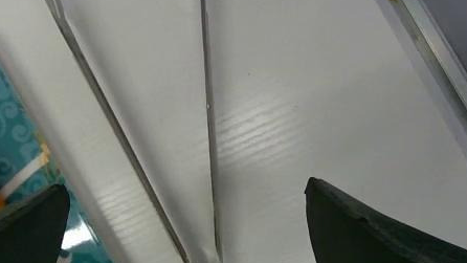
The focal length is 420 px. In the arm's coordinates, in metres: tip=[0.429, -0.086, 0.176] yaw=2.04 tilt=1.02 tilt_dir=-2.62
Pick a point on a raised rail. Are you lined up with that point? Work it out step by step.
Raised rail: pixel (428, 41)
Going straight down, the gripper lands at: (212, 194)
Error right in the picture: about 0.162 m
Error up in the picture: about 0.110 m
Picture right, in the arm's axes = (cos(yaw), sin(yaw)) = (cos(2.04), sin(2.04)) = (-0.452, 0.892)
Picture up, in the arm's axes = (-sin(yaw), cos(yaw)) = (-0.892, -0.452)
Move = error right * picture right + error up * picture up = 0.162 * (-0.452, 0.892) + 0.110 * (-0.892, -0.452) = (-0.171, 0.095) m
Target = tip + move = (0.429, -0.086) + (-0.171, 0.095) = (0.258, 0.009) m
Length of the move = sqrt((-0.171)^2 + 0.095^2) = 0.196 m
Lined up (within 0.02 m)? 0.196 >= 0.02, so no
